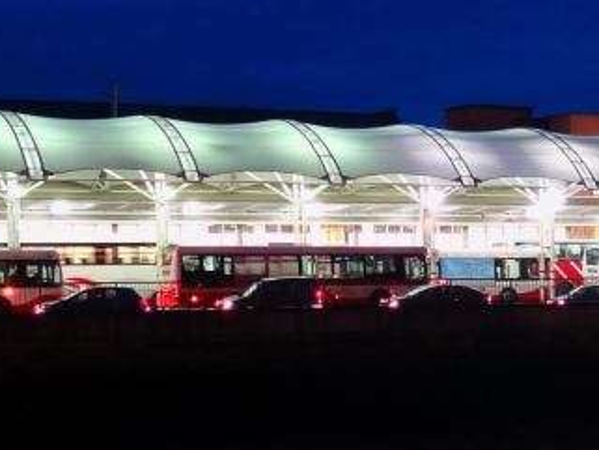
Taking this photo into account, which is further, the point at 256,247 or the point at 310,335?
the point at 256,247

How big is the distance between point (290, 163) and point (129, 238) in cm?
795

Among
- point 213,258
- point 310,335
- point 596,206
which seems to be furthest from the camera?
point 596,206

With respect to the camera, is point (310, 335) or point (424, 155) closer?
point (310, 335)

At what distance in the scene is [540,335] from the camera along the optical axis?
44.2m

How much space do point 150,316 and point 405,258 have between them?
20.1 m

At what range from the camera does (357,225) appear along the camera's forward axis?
6919 cm

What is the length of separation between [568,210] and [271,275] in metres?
20.6

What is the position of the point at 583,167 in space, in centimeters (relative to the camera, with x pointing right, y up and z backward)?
(1191, 243, -6646)

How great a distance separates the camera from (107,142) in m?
59.4

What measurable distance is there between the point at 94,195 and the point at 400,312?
23421 mm

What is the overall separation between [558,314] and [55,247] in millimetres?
24763

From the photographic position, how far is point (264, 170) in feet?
197

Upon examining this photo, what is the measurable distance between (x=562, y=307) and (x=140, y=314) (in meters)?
12.2

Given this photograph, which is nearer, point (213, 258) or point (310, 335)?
point (310, 335)

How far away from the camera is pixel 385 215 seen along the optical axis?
68999 millimetres

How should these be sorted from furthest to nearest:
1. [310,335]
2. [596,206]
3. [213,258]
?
[596,206] → [213,258] → [310,335]

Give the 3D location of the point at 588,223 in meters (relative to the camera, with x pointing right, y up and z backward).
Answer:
(13.48, 0.09, -73.81)

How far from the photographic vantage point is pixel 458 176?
209ft

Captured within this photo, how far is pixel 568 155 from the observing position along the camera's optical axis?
221 ft

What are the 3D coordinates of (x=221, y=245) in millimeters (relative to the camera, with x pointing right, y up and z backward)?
(-3074, -804, -62177)

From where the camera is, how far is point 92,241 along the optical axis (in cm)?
6377

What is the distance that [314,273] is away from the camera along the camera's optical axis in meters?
57.4
